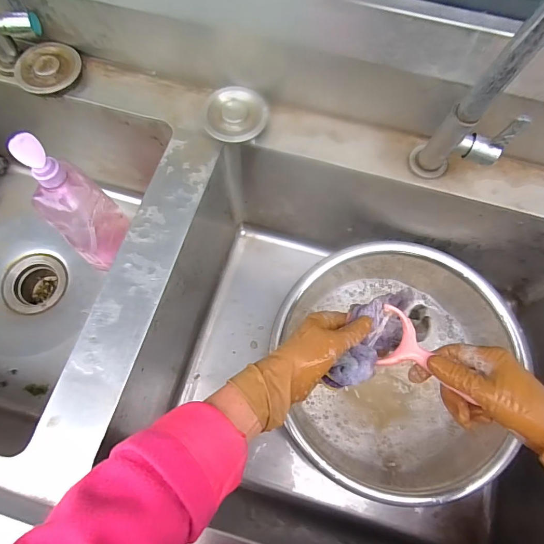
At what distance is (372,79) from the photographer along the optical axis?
502 millimetres

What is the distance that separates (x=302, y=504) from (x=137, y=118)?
1.862 ft

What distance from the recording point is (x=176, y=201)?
1.537ft

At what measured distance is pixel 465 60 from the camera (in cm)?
40.1

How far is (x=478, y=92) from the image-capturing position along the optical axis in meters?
0.366

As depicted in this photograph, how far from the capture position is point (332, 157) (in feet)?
1.639

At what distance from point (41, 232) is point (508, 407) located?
767mm

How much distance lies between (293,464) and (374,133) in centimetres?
48.5

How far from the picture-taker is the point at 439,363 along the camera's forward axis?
366 mm

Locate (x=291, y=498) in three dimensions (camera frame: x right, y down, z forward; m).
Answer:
(0.028, 0.313, 0.525)

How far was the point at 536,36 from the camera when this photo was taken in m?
0.302

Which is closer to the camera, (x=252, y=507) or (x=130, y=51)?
(x=252, y=507)

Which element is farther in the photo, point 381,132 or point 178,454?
point 381,132

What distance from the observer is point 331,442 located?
564mm

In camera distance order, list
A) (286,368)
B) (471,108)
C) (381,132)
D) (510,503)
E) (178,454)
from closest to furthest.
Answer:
(178,454) < (286,368) < (471,108) < (381,132) < (510,503)

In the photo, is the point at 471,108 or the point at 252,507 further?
the point at 252,507

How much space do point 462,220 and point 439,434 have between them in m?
0.311

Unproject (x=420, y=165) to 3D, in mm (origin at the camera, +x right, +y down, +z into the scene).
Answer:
(180, -129, 480)

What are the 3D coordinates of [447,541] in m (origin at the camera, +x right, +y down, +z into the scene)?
(0.252, 0.389, 0.545)

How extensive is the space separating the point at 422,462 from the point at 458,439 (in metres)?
0.063

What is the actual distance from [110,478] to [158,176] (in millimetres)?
342

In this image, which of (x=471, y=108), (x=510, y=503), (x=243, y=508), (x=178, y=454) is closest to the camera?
(x=178, y=454)

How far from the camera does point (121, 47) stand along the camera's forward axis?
1.685ft
